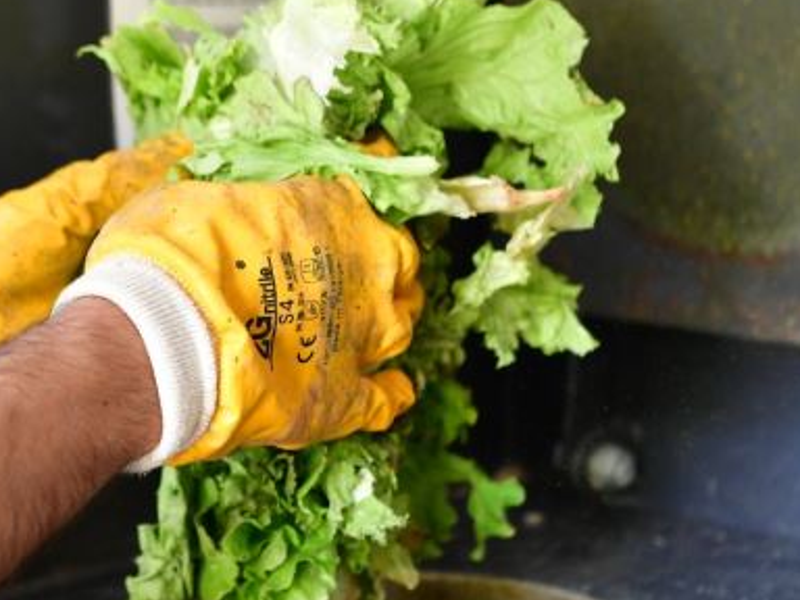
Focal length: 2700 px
Question: Roughly how far is the wilted lettuce at 503,303 from the white glove cuff at 161,344 in the actual scene?
[1] 57 mm
[2] 123 mm
[3] 266 mm
Answer: [3] 266 mm

Question: How far does the camera sit from the white glove cuff at 161,344?
[1] 1843 mm
[2] 1153 mm
[3] 722 mm
Answer: [2] 1153 mm

Question: Need depth of the wilted lettuce at 503,303 from the camera.
[1] 1362 mm
[2] 2274 mm
Answer: [1] 1362 mm

Question: Give an estimate of the distance between the yellow work glove at 261,311 and the point at 309,276.
[1] 58 mm
[2] 96 mm
[3] 35 mm
Answer: [3] 35 mm

Question: What is the distance between the camera and the yellow work glove at 261,311?
[1] 795 mm
[2] 1184 mm
Answer: [2] 1184 mm

Question: What distance is there between the point at 13,523 and the point at 5,132?
[1] 665 mm
[2] 243 mm
[3] 147 mm
[4] 402 mm
Answer: [4] 402 mm

